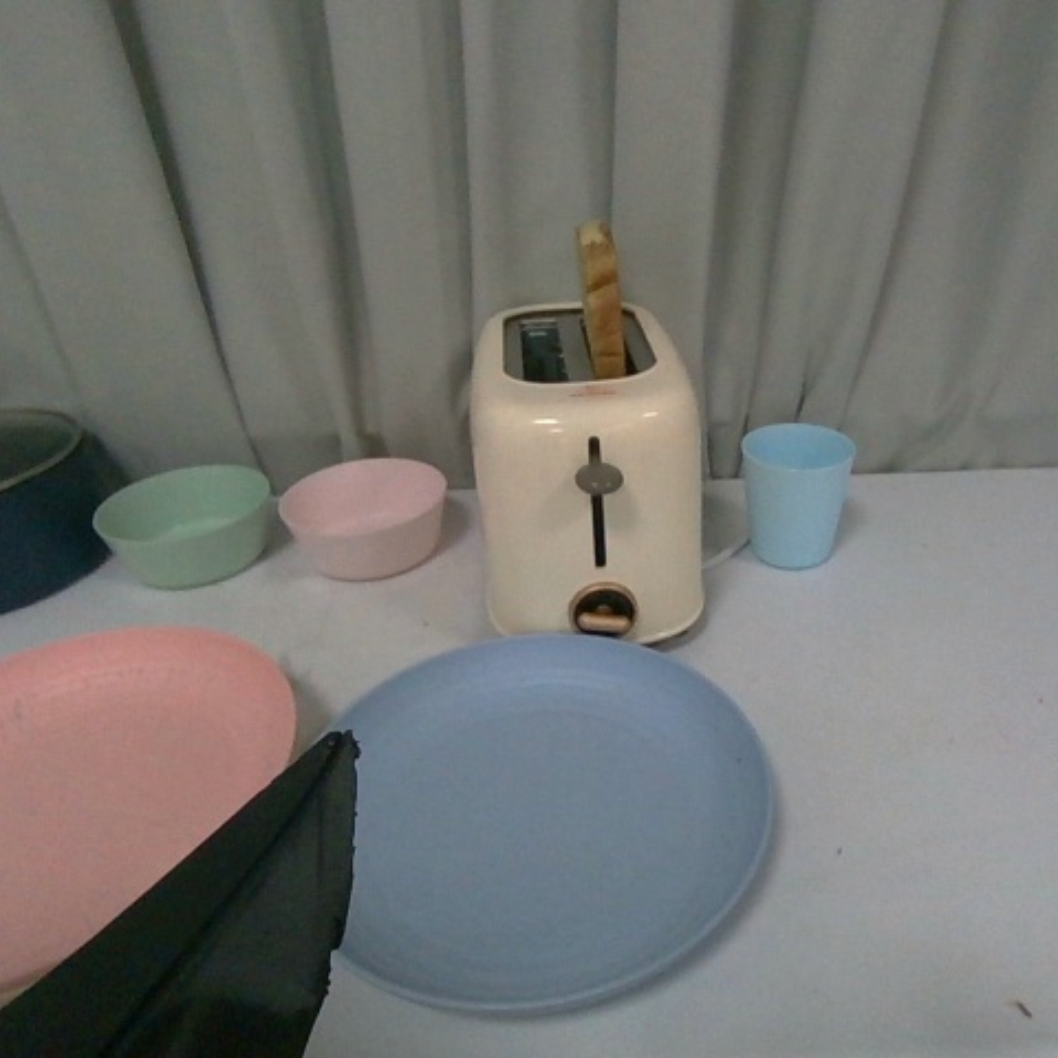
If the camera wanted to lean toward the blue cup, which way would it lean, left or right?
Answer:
right
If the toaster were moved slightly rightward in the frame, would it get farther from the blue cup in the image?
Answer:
no
